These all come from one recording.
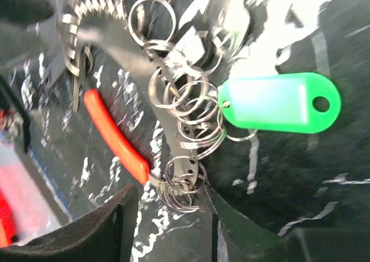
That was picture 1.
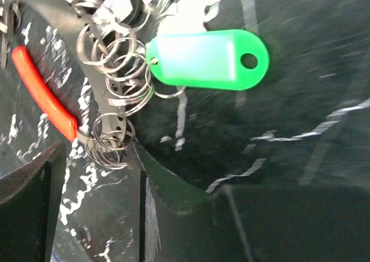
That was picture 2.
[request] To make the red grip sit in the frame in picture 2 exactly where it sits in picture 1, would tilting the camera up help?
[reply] yes
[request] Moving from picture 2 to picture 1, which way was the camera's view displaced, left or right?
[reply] left
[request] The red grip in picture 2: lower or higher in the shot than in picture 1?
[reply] higher
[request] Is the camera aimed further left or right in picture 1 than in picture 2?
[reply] left
